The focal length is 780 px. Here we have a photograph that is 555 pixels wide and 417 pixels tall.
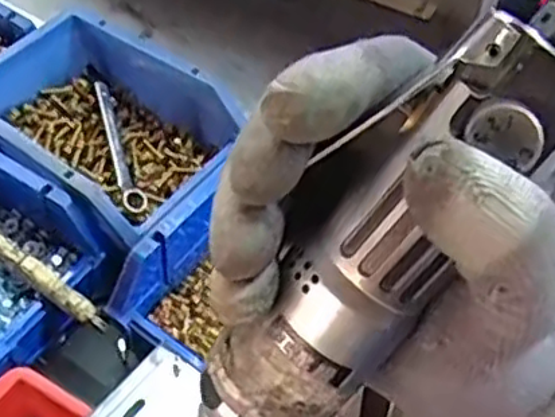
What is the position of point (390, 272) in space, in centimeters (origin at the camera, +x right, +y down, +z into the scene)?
(3.0, 1.7, 20.5)

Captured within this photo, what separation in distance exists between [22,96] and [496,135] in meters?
0.447

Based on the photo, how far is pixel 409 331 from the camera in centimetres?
21.9

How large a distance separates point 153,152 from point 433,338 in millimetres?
361

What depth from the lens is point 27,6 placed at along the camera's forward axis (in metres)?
0.766

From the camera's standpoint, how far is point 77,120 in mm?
560

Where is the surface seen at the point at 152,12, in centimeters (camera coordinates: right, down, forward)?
(-11.4, -17.9, 71.7)

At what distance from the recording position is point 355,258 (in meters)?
0.208

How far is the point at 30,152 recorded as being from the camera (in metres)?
0.472

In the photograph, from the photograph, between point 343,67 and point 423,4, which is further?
point 423,4

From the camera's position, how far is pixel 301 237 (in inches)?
9.93

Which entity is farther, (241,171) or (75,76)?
(75,76)

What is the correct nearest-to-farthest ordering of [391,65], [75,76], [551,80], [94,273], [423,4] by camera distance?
1. [551,80]
2. [391,65]
3. [94,273]
4. [75,76]
5. [423,4]

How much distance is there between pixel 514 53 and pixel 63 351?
1.186ft

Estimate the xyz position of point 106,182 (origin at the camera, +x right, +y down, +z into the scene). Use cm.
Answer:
(-11.6, -1.8, 53.3)

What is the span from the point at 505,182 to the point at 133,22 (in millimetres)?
600

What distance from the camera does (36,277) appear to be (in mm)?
450

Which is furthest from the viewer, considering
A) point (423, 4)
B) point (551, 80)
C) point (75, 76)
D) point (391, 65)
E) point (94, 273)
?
point (423, 4)

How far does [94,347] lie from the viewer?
473mm

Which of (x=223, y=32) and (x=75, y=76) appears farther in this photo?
(x=223, y=32)

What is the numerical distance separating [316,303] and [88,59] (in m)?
0.417

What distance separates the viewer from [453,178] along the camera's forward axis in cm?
17.3

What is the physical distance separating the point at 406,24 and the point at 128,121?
0.853 feet
